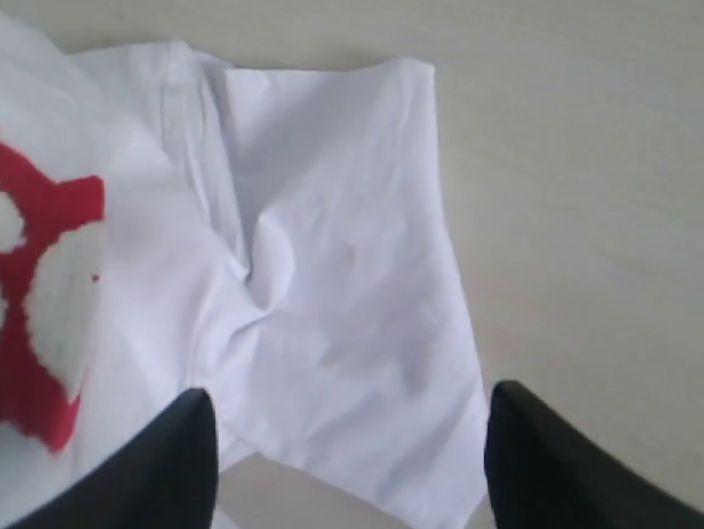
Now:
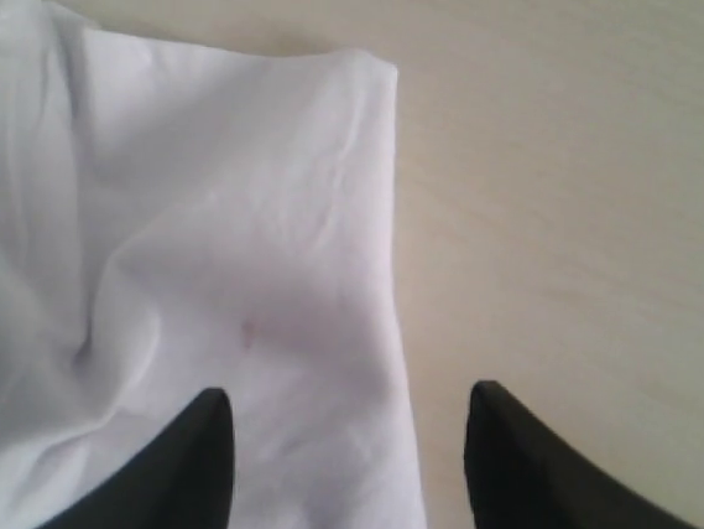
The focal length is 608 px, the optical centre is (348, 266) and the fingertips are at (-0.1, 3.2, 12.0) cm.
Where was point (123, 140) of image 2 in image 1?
[255, 139]
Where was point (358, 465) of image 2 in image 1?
[430, 329]
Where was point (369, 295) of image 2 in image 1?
[426, 220]
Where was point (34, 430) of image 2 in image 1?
[227, 320]
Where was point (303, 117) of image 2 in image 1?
[371, 108]
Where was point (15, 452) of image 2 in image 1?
[217, 333]
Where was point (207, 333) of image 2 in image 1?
[324, 257]
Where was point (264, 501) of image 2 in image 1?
[371, 358]
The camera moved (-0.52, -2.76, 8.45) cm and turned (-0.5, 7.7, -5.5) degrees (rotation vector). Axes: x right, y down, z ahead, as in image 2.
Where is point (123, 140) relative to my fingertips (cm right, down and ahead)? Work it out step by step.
In image 1: (255, 139)
Lens distortion: small
Corrected for the turn = (255, 139) rotated by (0.5, -7.7, 5.5) degrees = (182, 117)
Shift in x = 182 - 123 = 59 px
Pixels from centre = 182 - 348 = -166 px
Depth = (focal length × move right - pixels from centre × move ahead) / shift = (608 × (-0.52) - (-166) × 8.45) / 59 = (-316.16 - (-1402.7)) / 59 = 1086.54 / 59 = 18.4 cm
Right of the camera = (x - centre x) × depth / focal length = (123 - 348) × 18.4 / 608 = -6.8 cm
Down from the camera = (y - centre y) × depth / focal length = (140 - 266) × 18.4 / 608 = -3.8 cm
From the fingertips = (right, down, depth) - fingertips = (-6.8, -3.8, 18.4) - (-0.1, 3.2, 12.0) = (-6.7, -7.0, 6.4) cm
Between the fingers? no
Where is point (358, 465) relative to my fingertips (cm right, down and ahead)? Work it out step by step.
In image 1: (430, 329)
Lens distortion: small
Corrected for the turn = (430, 329) rotated by (0.5, -7.7, 5.5) degrees = (342, 327)
Shift in y = 327 - 465 = -138 px
Pixels from centre = 327 - 266 = 61 px
Depth = (focal length × move down - pixels from centre × move ahead) / shift = (608 × (-2.76) - 61 × 8.45) / (-138) = (-1678.08 - 515.45) / (-138) = -2193.53 / (-138) = 15.9 cm
Right of the camera = (x - centre x) × depth / focal length = (358 - 348) × 15.9 / 608 = 0.3 cm
Down from the camera = (y - centre y) × depth / focal length = (465 - 266) × 15.9 / 608 = 5.2 cm
From the fingertips = (right, down, depth) - fingertips = (0.3, 5.2, 15.9) - (-0.1, 3.2, 12.0) = (0.4, 2.0, 3.9) cm
Between the fingers? no
